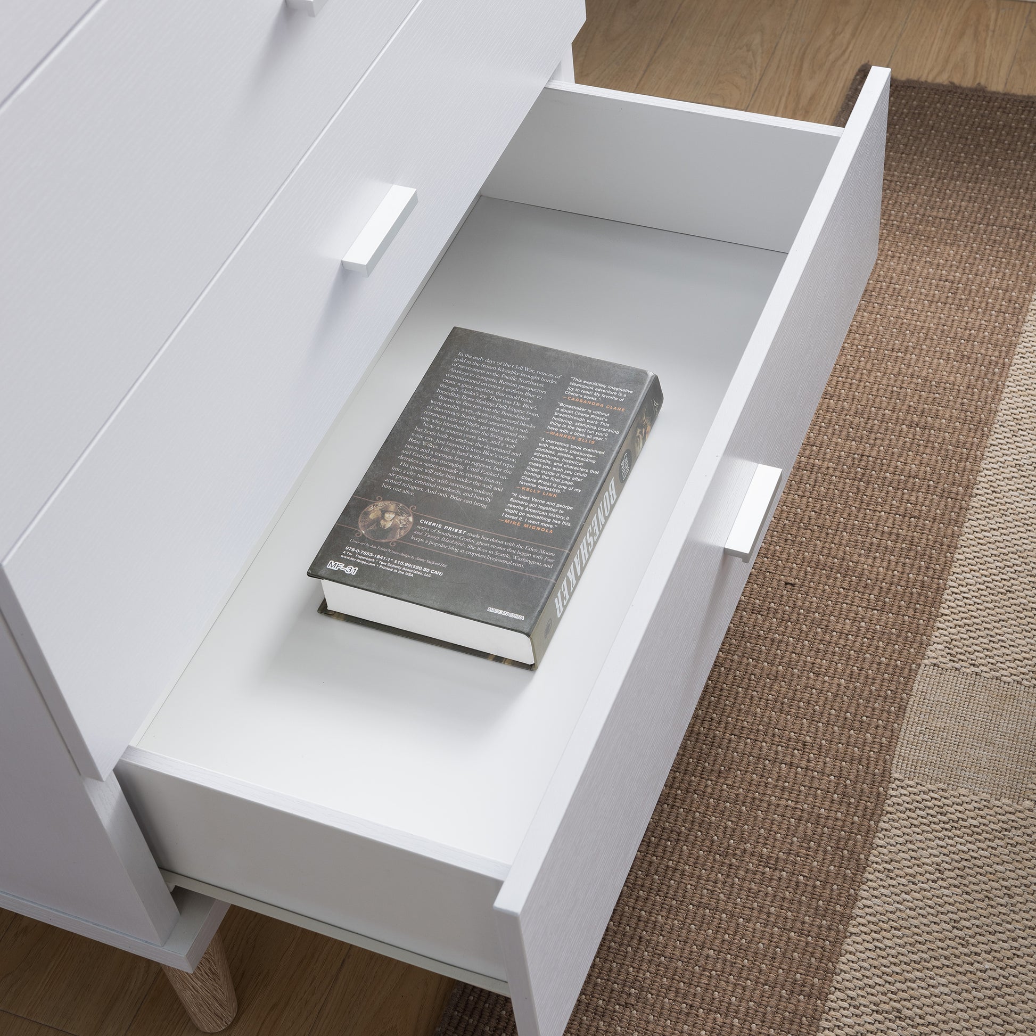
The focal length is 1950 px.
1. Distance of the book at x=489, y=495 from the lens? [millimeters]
1074 mm
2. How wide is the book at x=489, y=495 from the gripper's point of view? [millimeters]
131 mm
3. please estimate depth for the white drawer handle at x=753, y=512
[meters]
1.036 m
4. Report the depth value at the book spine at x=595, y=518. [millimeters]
1075 mm
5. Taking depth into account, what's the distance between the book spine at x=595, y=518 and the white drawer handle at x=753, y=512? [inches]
3.6 in
